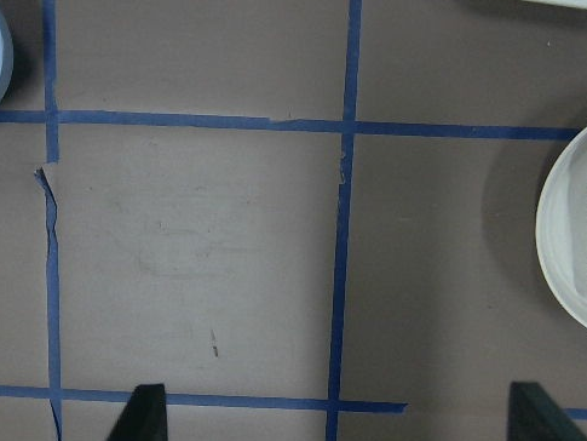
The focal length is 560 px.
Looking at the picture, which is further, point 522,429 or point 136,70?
point 136,70

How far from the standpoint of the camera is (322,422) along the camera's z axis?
19.53 inches

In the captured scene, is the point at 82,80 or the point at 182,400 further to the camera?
the point at 182,400

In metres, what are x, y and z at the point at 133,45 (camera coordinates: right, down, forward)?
(-0.127, -0.140, 0.441)

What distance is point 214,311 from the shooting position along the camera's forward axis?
47.9 cm

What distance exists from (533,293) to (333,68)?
251mm

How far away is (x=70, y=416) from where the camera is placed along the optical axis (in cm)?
49.6

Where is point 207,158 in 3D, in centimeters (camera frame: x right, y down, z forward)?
(-7.0, -5.1, 45.7)

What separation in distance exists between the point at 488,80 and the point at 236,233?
23.8 cm

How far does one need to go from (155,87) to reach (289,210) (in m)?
0.147

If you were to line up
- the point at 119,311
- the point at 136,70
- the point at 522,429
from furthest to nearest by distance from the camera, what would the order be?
the point at 119,311
the point at 136,70
the point at 522,429

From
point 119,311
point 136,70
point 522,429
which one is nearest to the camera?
point 522,429

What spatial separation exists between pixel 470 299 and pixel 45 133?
14.86 inches

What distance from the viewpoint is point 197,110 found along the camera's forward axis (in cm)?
45.0

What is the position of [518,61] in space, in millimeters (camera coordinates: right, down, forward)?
(179, -127, 444)

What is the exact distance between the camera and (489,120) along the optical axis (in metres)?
0.452

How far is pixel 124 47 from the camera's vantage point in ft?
1.448

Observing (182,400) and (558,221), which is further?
(182,400)

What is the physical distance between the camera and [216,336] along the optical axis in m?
0.483

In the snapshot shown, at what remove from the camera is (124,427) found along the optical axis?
0.125 metres

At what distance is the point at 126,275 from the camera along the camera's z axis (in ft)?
1.554

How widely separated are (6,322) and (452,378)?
0.384 m

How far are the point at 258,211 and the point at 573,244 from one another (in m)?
0.259
